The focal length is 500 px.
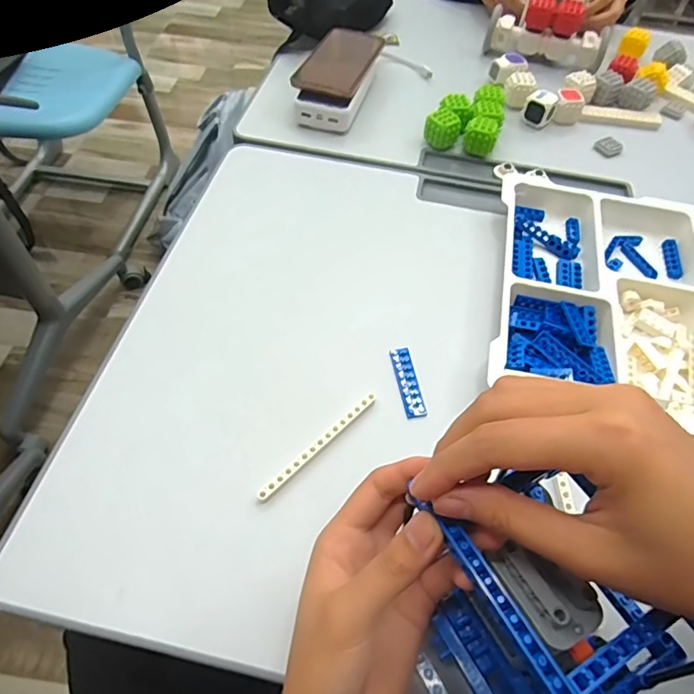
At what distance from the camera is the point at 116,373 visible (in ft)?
1.336

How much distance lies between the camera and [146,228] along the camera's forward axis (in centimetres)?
130.6

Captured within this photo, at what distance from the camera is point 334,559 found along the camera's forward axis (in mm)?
253

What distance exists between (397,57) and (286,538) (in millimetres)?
657

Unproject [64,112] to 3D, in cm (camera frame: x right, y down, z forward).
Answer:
(-65.4, -54.4, 115.3)

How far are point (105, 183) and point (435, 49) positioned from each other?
1.067m

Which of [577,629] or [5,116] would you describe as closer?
[577,629]

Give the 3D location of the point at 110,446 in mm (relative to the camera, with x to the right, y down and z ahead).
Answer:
(-179, 75, 377)

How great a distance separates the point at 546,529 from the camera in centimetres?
19.0

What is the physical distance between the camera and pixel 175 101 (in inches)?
68.34

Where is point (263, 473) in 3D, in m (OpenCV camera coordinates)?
(-0.065, 0.099, 0.388)

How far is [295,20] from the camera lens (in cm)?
67.9

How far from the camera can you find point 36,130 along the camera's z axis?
3.707ft

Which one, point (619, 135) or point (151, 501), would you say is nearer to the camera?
point (151, 501)

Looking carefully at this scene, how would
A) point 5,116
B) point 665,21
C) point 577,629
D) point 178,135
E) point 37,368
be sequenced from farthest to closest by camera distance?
point 665,21 → point 178,135 → point 5,116 → point 37,368 → point 577,629

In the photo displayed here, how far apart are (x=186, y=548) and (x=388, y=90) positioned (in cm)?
59.9

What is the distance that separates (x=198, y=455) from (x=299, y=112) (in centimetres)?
40.9

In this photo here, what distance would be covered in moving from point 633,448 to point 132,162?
1645 mm

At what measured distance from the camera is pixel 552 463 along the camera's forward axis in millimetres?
176

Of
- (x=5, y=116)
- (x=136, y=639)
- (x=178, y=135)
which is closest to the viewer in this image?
(x=136, y=639)

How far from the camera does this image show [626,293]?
455 mm

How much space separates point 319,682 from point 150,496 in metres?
0.202

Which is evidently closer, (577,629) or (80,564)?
(577,629)
